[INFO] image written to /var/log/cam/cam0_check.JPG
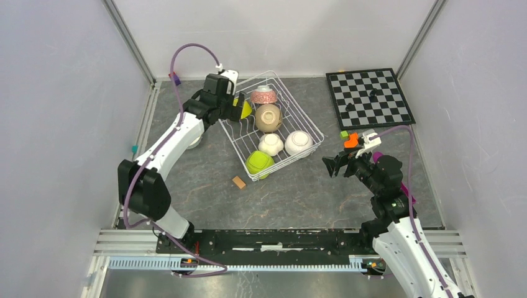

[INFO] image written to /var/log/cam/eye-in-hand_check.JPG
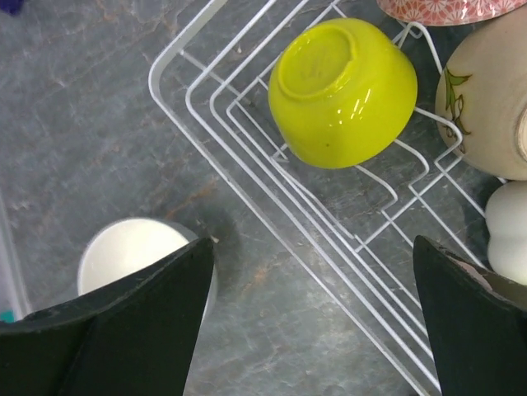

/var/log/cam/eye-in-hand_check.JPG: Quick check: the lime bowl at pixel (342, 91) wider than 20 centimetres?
nope
